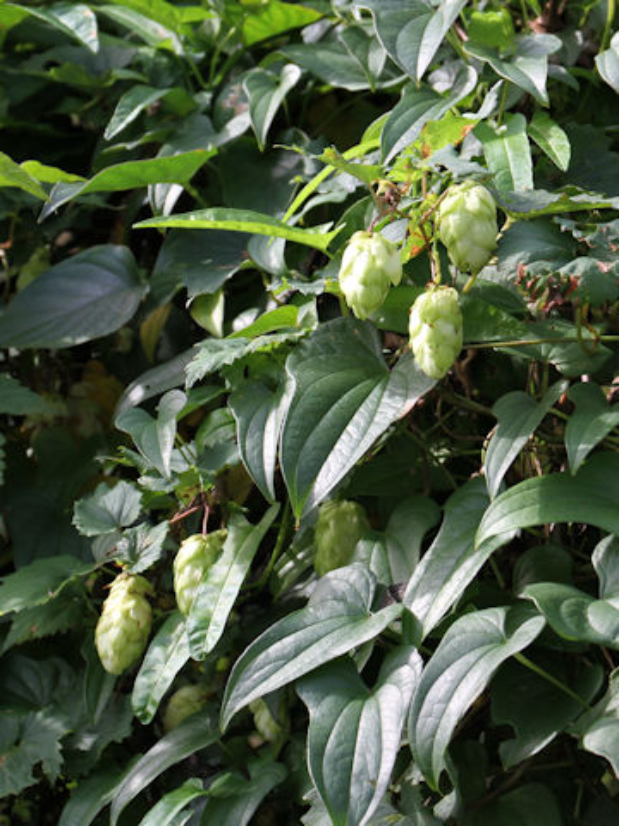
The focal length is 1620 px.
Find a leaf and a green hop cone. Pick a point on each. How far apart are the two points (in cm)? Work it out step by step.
Leaf: at (243, 226), depth ≈ 57.8 cm
Green hop cone: at (124, 623), depth ≈ 59.5 cm
Difference in the image plane ≈ 15.0 cm
Depth difference = 59.5 - 57.8 = 1.7 cm
Straight-line distance = sqrt(difference in the image plane^2 + depth difference^2) = sqrt(15.0^2 + 1.7^2) = 15.1 cm
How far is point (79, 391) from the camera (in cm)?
76.9
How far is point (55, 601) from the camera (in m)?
0.66
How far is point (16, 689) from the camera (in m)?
0.68
